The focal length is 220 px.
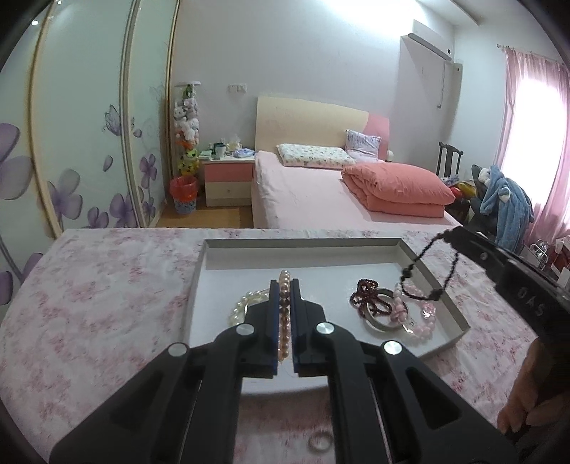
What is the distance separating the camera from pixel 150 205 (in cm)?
156.8

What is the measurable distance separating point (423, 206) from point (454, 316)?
1236 mm

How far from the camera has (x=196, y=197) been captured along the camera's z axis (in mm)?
1866

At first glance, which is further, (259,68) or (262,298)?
(259,68)

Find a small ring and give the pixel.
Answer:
(321,443)

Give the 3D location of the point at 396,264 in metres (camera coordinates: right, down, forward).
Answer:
(0.193, 0.054, 0.339)

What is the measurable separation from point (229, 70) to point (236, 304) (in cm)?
218.3

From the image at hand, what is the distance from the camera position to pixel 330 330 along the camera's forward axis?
7.7 centimetres

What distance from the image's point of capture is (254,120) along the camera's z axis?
1.939 metres

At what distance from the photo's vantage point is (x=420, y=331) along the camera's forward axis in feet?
0.703

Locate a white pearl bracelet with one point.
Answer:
[242, 303]

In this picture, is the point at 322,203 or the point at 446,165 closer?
the point at 322,203

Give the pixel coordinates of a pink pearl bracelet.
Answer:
[284, 314]

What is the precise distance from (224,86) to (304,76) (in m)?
0.782

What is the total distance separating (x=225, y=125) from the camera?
1914mm

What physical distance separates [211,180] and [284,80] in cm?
121.0

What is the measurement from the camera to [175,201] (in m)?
1.791

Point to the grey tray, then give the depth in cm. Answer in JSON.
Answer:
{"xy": [200, 282], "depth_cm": 25.2}

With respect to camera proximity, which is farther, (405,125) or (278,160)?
(405,125)

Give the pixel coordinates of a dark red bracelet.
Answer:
[367, 300]

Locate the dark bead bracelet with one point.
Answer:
(424, 271)

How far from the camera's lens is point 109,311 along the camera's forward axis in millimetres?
199

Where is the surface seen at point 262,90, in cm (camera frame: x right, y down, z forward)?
(-21.3, -137.1, 178.6)
